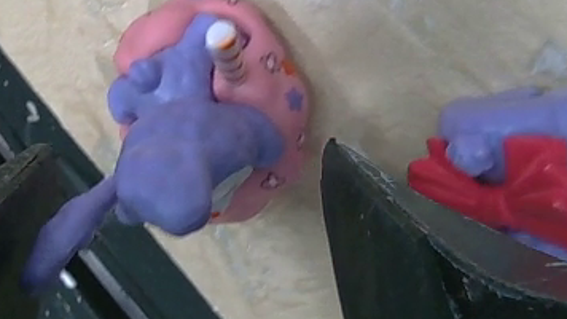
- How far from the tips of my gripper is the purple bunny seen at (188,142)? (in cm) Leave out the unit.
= 2.2
